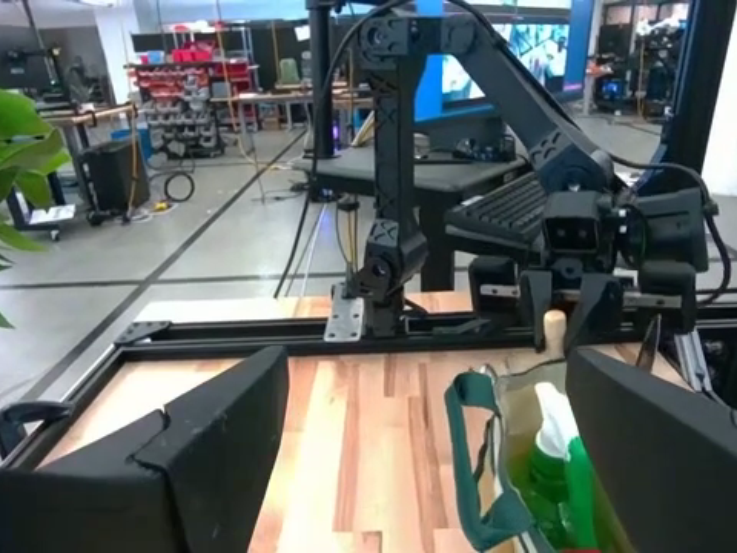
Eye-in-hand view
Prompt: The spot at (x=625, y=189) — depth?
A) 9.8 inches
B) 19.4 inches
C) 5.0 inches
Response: B

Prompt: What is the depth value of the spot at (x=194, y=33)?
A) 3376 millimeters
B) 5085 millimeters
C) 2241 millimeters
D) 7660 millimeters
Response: B

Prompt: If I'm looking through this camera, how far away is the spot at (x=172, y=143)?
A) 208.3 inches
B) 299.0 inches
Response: A

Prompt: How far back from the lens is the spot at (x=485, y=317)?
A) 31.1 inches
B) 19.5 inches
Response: B

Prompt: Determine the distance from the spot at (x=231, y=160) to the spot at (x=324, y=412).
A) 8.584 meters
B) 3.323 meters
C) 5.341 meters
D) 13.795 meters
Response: C

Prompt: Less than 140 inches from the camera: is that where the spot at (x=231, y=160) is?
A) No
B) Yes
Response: A

